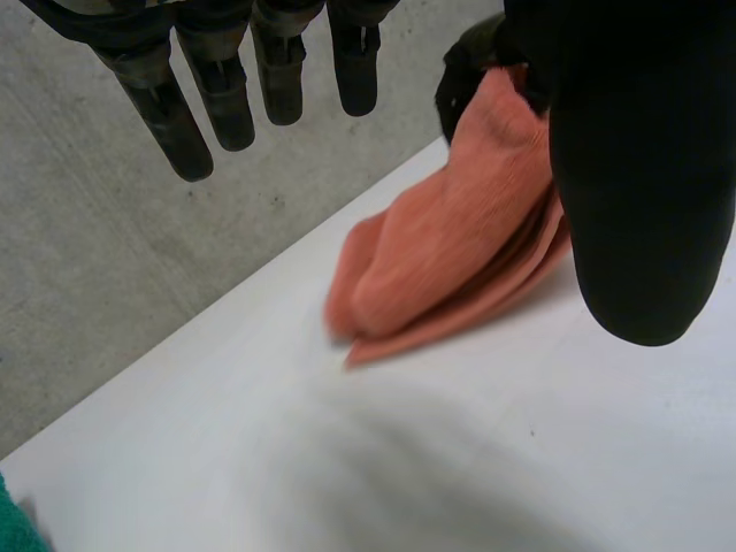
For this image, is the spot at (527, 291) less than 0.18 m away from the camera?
No
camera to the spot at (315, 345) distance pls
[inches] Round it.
Approximately 16 in
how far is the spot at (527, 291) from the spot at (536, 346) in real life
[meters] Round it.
Approximately 0.06 m
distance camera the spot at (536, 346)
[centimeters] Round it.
Approximately 27 cm
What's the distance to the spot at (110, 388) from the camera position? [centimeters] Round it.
Approximately 57 cm
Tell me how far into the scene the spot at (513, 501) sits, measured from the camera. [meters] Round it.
Approximately 0.20 m
